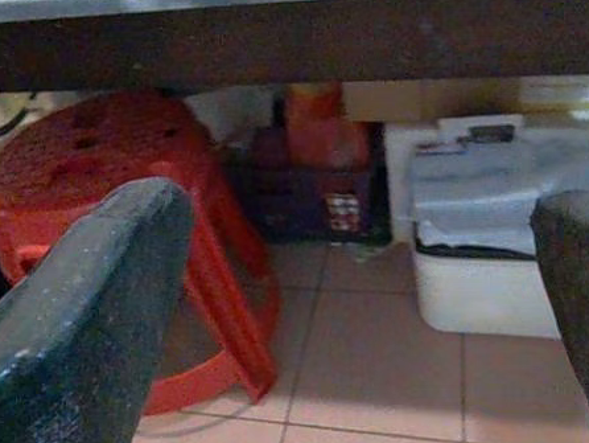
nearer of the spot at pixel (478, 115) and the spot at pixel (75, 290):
The spot at pixel (75, 290).
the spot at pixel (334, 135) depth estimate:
99.8 cm.
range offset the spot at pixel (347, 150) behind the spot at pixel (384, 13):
65.5 cm.
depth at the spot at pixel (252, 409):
91.0 cm.
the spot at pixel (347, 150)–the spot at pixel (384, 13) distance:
65.6 cm.
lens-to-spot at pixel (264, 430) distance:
88.2 cm.
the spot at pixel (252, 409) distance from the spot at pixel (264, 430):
4.3 cm.
